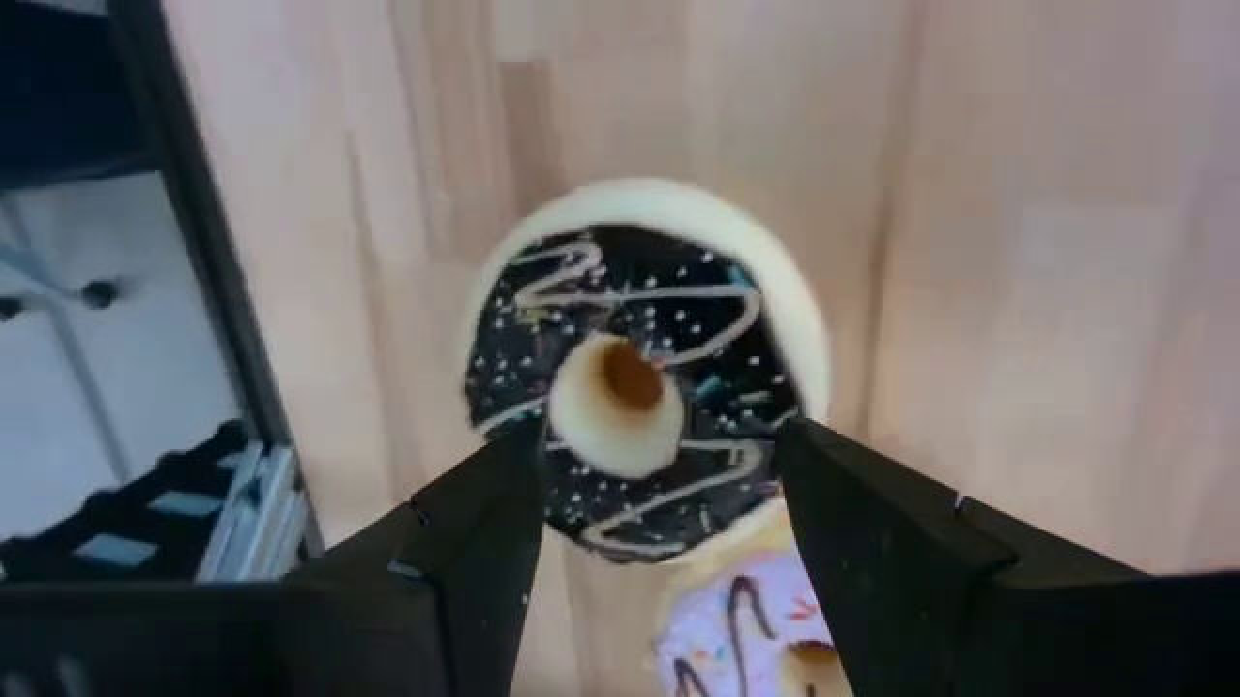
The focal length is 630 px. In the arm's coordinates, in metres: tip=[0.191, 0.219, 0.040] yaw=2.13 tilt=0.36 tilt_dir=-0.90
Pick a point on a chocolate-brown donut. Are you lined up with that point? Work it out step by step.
Chocolate-brown donut: pixel (630, 388)
Spot straight below the gripper: (686, 433)
Offset right in the picture ~ -0.013 m
Offset up in the picture ~ 0.006 m
Picture right, in the arm's axes = (cos(yaw), sin(yaw)) = (cos(2.13), sin(2.13)) = (-0.531, 0.848)
Picture up, in the arm's axes = (-sin(yaw), cos(yaw)) = (-0.848, -0.531)
Move = offset right * picture right + offset up * picture up = -0.013 * (-0.531, 0.848) + 0.006 * (-0.848, -0.531) = (0.002, -0.014) m
New position = tip + move = (0.191, 0.219) + (0.002, -0.014) = (0.193, 0.205) m
Length of the move = sqrt(0.002**2 + (-0.014)**2) = 0.014 m
Lined up (within 0.02 m)? 0.014 < 0.02, so yes
